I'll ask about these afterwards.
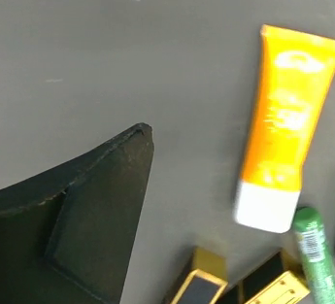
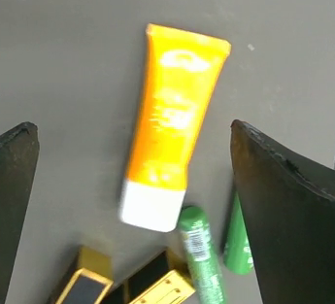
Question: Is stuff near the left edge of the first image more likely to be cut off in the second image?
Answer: Yes

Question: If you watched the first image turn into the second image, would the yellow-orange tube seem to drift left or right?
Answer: Left

